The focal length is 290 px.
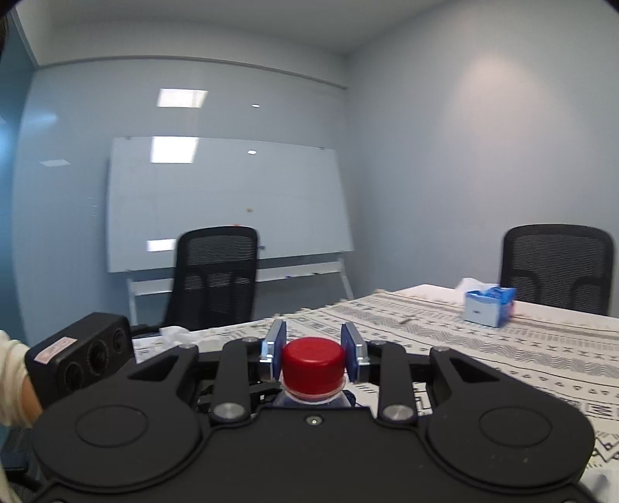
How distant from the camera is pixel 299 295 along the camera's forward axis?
2149 mm

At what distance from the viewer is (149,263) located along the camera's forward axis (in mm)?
1561

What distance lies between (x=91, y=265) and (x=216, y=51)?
189.6 cm

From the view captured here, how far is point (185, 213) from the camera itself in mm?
1698

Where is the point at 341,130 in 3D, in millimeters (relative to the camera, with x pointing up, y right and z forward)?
(1193, 250, 2411)

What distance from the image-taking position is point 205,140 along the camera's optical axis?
1.803m

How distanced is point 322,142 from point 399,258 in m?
1.158

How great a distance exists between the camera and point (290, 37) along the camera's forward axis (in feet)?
6.870

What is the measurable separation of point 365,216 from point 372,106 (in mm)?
964

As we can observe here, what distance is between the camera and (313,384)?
0.363 feet

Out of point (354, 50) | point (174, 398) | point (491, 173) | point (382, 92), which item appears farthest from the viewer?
point (354, 50)

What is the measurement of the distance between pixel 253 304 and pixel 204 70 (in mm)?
1987

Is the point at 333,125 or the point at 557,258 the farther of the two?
the point at 333,125

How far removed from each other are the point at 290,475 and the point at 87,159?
7.118 ft

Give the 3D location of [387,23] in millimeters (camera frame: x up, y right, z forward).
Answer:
(2065, 635, 1794)

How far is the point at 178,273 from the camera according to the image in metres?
1.094

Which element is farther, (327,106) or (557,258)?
(327,106)

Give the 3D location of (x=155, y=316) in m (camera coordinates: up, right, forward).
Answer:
(-0.320, -0.961, 1.563)

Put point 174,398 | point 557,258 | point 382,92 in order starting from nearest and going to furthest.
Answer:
point 174,398
point 557,258
point 382,92

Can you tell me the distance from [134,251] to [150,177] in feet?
1.595

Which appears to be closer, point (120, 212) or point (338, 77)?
point (120, 212)

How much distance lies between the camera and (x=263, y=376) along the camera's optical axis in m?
0.102

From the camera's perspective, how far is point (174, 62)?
1681 millimetres
